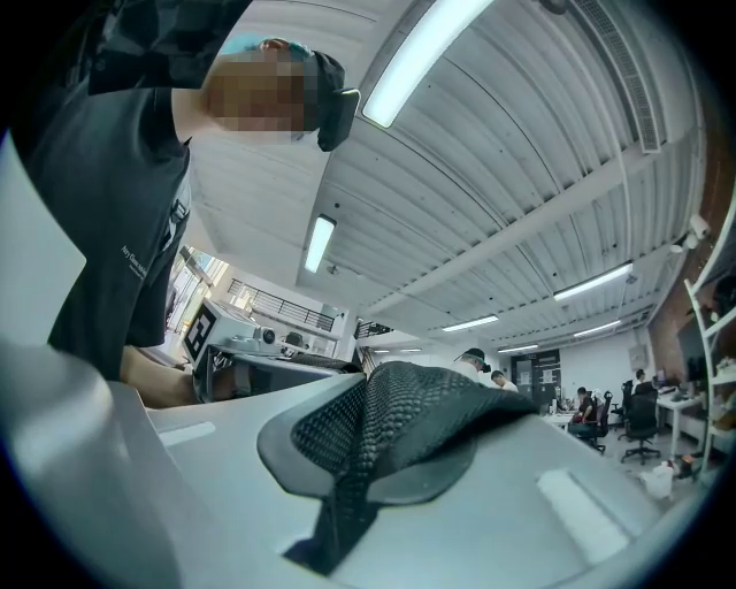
**Not the pixel distance, the real one: how far is the spot at column 392, row 276 from the spot at column 382, row 266?**
1.0 feet

**depth from camera for the spot at column 442, row 292**
10.0 feet

**What's the camera depth reading for the spot at column 454, row 318?**
12.6 feet

**Which is further off, the spot at column 420, row 275 or the spot at column 351, row 154?**
the spot at column 420, row 275

**How far does the camera sit from the spot at column 432, row 209?**
5.5 feet

**How far is the spot at column 351, row 154 located from the spot at column 442, row 292?**
8.5 feet

**Tell me the distance from the viewpoint to the spot at column 392, row 276.**
9.6 feet

